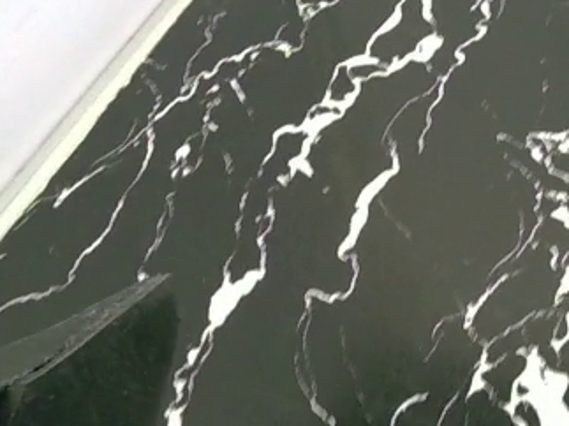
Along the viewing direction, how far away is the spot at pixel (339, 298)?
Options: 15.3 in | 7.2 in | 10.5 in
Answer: 10.5 in
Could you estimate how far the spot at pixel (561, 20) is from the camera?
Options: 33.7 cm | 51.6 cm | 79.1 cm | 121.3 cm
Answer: 33.7 cm
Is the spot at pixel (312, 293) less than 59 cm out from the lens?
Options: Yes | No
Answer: Yes
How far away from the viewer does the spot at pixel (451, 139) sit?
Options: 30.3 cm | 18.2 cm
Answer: 30.3 cm
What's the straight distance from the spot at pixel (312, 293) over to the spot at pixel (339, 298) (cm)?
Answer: 1.1 cm
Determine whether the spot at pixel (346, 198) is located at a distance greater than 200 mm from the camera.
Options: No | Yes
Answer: Yes
